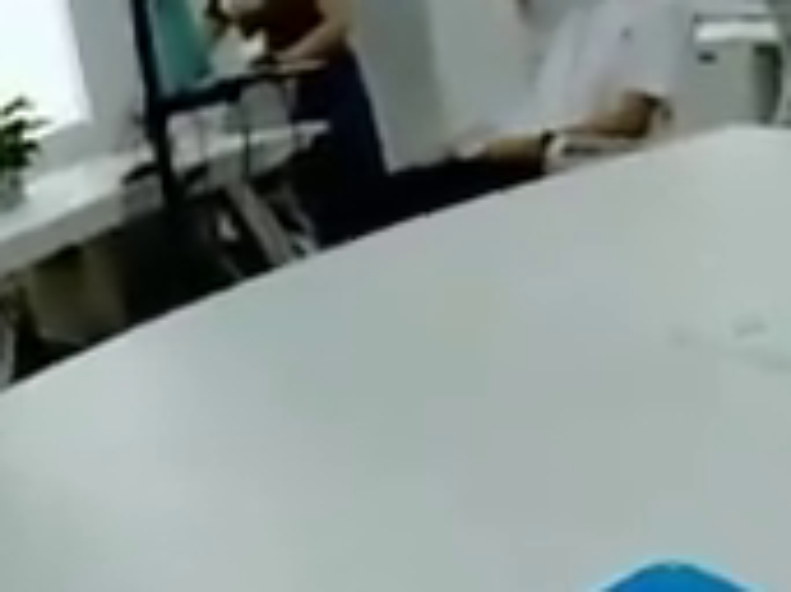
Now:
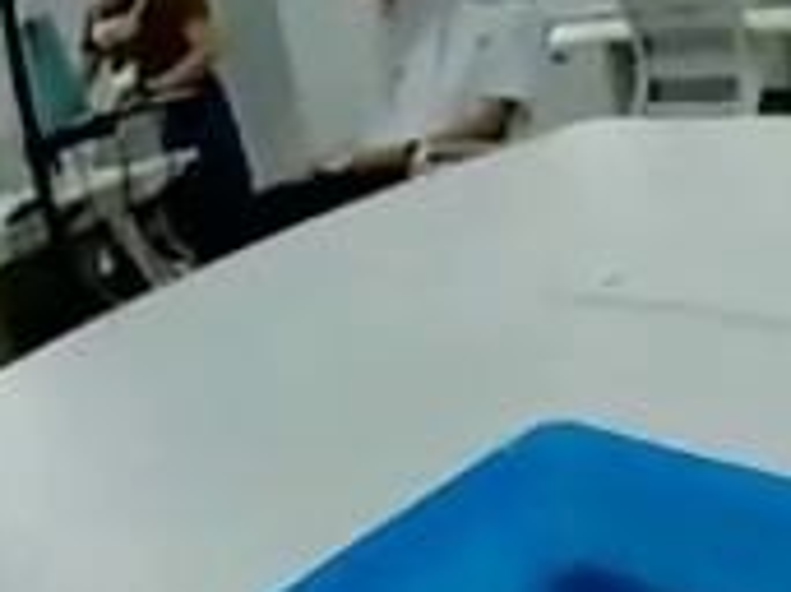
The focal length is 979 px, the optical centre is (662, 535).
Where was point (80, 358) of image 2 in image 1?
[172, 350]
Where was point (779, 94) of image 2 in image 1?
out of view
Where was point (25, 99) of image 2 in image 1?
[148, 58]
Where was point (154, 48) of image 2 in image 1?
[284, 18]
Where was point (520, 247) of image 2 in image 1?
[648, 274]
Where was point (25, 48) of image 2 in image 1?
[150, 7]
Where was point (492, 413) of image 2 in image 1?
[598, 490]
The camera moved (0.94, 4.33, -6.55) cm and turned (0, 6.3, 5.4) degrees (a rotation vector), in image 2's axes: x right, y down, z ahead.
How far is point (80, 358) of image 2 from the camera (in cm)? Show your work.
Same point in image 1: (172, 350)
Lens distortion: too large to triangulate
Estimated depth: about 64.9 cm
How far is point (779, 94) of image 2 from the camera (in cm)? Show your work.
Same point in image 1: out of view, so can't triangulate
Estimated depth: about 263.3 cm
